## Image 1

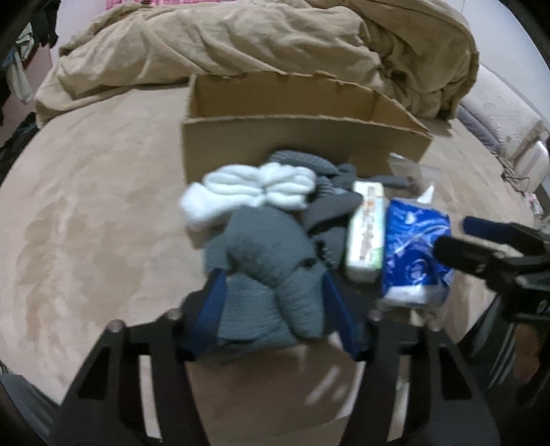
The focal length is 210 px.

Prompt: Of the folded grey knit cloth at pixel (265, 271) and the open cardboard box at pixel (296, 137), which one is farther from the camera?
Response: open cardboard box

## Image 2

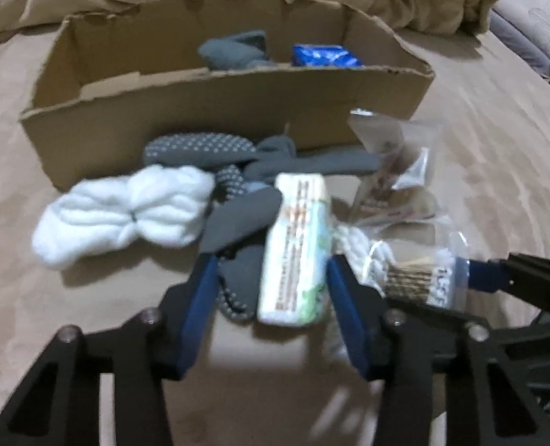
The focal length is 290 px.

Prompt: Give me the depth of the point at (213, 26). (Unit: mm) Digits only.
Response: 189

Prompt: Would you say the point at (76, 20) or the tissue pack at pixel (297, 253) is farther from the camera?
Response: point at (76, 20)

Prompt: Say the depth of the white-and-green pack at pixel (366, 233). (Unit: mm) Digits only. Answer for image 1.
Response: 120

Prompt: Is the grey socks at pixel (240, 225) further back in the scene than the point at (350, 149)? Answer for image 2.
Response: No.

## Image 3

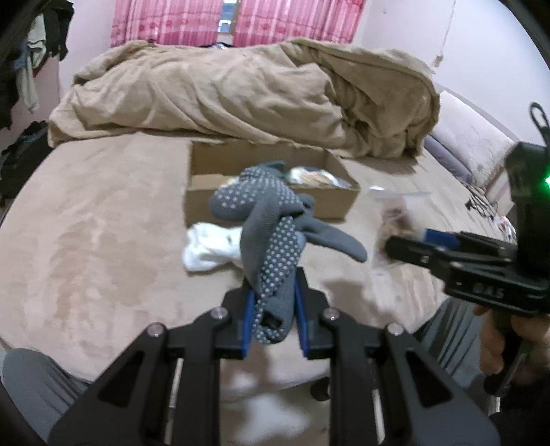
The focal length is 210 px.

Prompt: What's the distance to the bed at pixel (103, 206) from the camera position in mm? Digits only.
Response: 251

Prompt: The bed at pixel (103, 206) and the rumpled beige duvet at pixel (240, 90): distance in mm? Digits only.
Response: 366

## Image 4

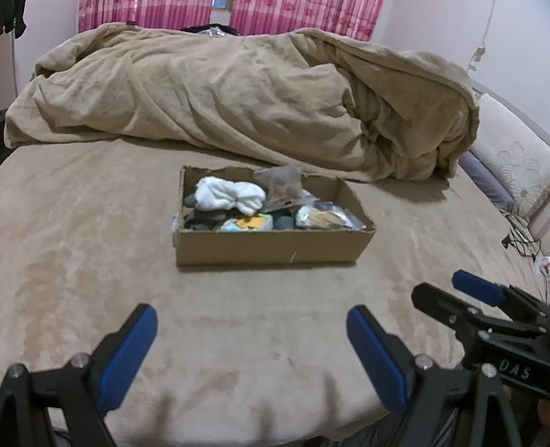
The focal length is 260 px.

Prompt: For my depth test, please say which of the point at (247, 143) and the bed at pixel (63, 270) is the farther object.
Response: point at (247, 143)

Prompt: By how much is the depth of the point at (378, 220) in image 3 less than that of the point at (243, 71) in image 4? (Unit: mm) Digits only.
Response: 82

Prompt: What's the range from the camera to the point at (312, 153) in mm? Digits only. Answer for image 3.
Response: 372

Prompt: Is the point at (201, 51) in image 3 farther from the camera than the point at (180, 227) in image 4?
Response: Yes.

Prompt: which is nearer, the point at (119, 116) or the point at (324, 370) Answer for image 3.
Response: point at (324, 370)

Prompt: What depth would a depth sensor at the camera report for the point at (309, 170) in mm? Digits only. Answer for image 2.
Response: 133

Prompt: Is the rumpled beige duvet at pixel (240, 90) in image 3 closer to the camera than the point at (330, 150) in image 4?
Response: Yes.

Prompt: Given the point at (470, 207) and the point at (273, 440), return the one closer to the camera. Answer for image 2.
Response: point at (273, 440)

